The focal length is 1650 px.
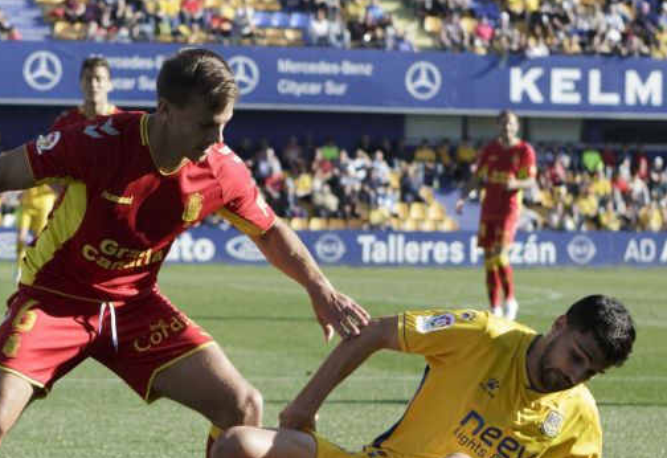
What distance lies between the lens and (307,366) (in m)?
14.0

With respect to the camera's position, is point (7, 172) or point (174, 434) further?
point (174, 434)

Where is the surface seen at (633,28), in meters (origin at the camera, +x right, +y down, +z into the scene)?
(8.47, -5.66, 47.19)

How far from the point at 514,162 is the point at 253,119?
994 inches

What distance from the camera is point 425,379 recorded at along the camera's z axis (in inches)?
224

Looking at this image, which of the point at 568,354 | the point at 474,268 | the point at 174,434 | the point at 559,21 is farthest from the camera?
the point at 559,21

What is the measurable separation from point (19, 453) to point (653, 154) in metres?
39.8

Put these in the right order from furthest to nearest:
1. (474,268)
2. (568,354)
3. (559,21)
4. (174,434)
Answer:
1. (559,21)
2. (474,268)
3. (174,434)
4. (568,354)

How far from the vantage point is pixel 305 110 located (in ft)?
142

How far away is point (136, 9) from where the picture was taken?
42317 millimetres

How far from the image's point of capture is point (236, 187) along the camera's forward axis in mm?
5917

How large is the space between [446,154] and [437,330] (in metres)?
39.4

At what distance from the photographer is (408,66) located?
4315cm

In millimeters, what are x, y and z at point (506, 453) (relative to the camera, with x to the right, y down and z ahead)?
(576, 748, 5497)

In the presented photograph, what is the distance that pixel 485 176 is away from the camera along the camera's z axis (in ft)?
64.0

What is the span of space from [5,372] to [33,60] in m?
35.0

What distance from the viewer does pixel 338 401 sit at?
448 inches

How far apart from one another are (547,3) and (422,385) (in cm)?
4254

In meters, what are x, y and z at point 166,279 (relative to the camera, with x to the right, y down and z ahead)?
(-2.90, 0.88, 28.58)

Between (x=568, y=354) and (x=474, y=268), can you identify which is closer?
(x=568, y=354)

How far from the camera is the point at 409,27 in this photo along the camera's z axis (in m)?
45.8

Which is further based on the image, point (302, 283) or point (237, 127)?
point (237, 127)

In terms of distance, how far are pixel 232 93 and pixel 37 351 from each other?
1119mm
